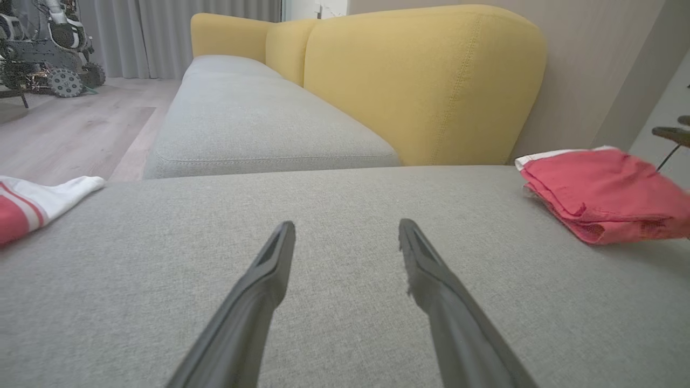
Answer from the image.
The yellow backrest located at x=420, y=80 is how far from the camera? Reply in plain English.
The yellow backrest located at x=420, y=80 appears at a camera distance of 63.7 cm.
Tell me the distance from the viewpoint to the point at x=600, y=337. Reply in plain English.
The point at x=600, y=337 appears at a camera distance of 19.3 cm.
In this picture, how far from the camera is the garment located at x=599, y=188? Reply in plain English.
The camera depth at the garment located at x=599, y=188 is 31.1 cm.
